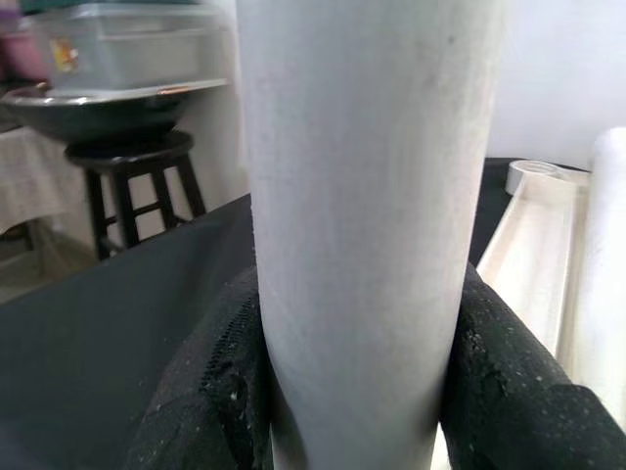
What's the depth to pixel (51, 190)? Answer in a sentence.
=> Its depth is about 35.4 in.
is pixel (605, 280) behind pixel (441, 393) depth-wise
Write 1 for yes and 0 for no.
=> 1
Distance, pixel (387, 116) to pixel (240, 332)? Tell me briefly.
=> Roughly 1.6 in in a straight line.
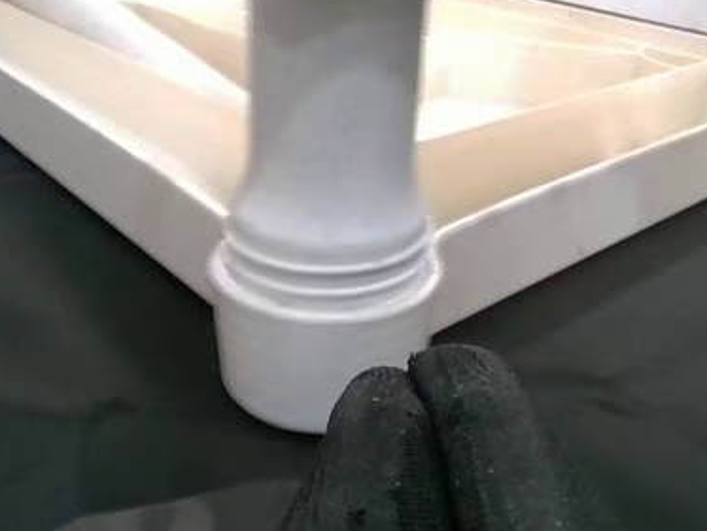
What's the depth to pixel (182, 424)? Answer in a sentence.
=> Its depth is about 7.7 in.
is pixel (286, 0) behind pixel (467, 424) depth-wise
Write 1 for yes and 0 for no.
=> 1
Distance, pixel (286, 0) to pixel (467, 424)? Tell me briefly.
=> Roughly 4.2 in in a straight line.
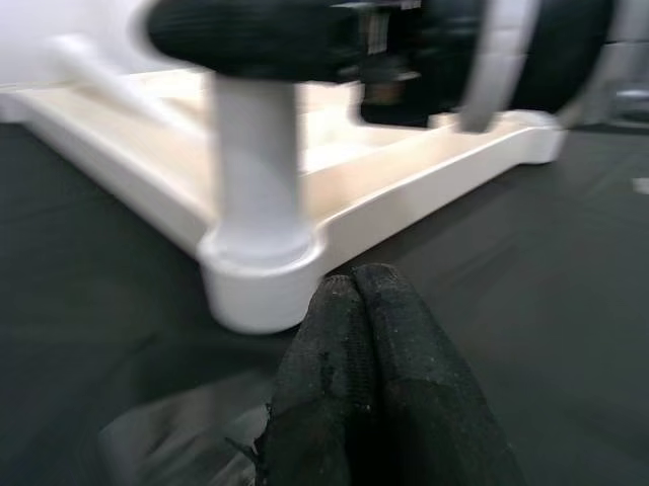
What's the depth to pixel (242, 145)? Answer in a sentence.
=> Its depth is about 6.3 in.
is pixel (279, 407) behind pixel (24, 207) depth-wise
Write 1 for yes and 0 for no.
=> 0
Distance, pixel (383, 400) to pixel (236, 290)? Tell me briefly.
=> Roughly 5.2 in in a straight line.
